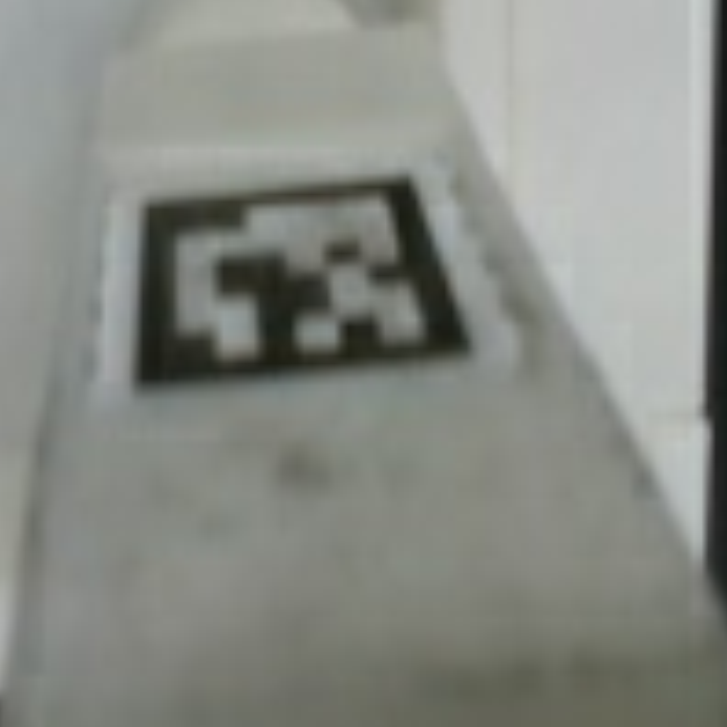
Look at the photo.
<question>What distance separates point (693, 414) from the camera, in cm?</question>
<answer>Measured from the camera, point (693, 414) is 12.5 centimeters away.</answer>
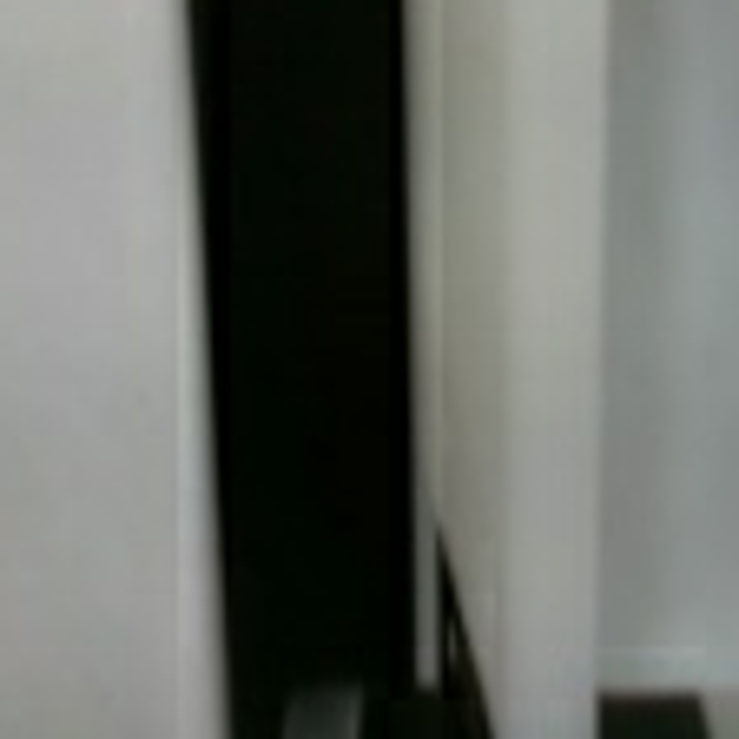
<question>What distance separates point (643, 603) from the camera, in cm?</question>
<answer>Measured from the camera, point (643, 603) is 12.3 centimeters away.</answer>
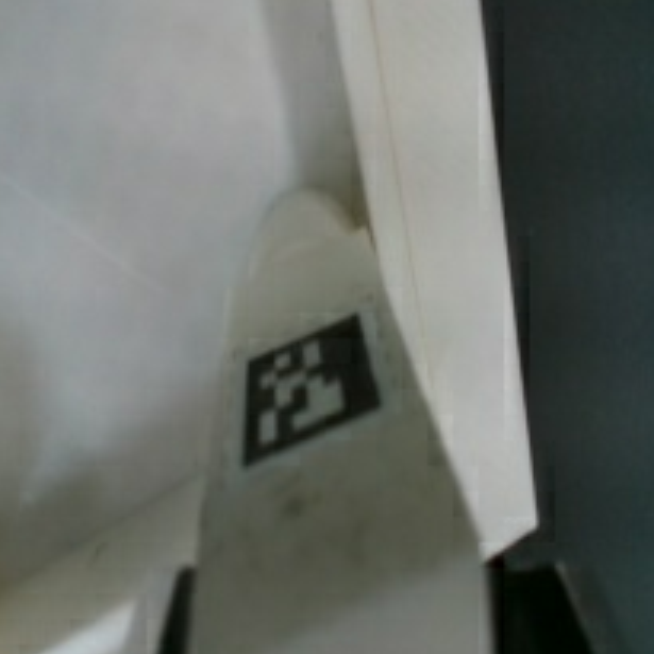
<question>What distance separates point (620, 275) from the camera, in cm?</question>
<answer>Measured from the camera, point (620, 275) is 14.7 centimeters away.</answer>
